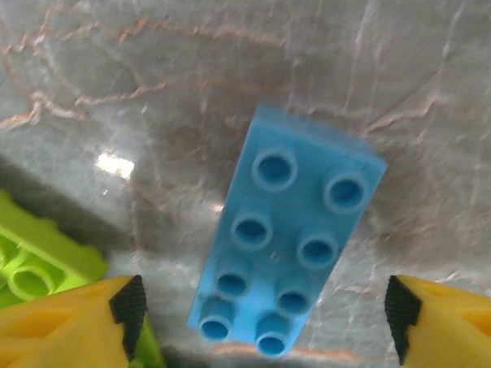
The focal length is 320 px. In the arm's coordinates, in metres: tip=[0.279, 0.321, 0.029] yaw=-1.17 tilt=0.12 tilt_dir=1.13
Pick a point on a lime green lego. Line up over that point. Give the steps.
Lime green lego: at (42, 262)
Spot straight below the gripper: (264, 289)
Error right in the image ~ -0.067 m
Error up in the image ~ 0.007 m
Image right, in the arm's axes = (cos(yaw), sin(yaw)) = (cos(-1.17), sin(-1.17)) = (0.390, -0.921)
Image up, in the arm's axes = (-sin(yaw), cos(yaw)) = (0.921, 0.390)
Move = error right * image right + error up * image up = -0.067 * (0.390, -0.921) + 0.007 * (0.921, 0.390) = (-0.020, 0.064) m
New position = tip + move = (0.279, 0.321) + (-0.020, 0.064) = (0.259, 0.385) m
Distance to move = sqrt((-0.020)**2 + 0.064**2) = 0.067 m
Lined up before the move (within 0.02 m)? 0.067 >= 0.02, so no
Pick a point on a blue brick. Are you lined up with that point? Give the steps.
Blue brick: at (306, 179)
Spot straight below the gripper: (264, 289)
Error right in the image ~ 0.010 m
Error up in the image ~ 0.039 m
Image right, in the arm's axes = (cos(yaw), sin(yaw)) = (cos(-1.17), sin(-1.17)) = (0.390, -0.921)
Image up, in the arm's axes = (-sin(yaw), cos(yaw)) = (0.921, 0.390)
Move = error right * image right + error up * image up = 0.010 * (0.390, -0.921) + 0.039 * (0.921, 0.390) = (0.040, 0.006) m
New position = tip + move = (0.279, 0.321) + (0.040, 0.006) = (0.319, 0.327) m
Distance to move = sqrt(0.040**2 + 0.006**2) = 0.040 m
Lined up (within 0.02 m)? 0.040 >= 0.02, so no
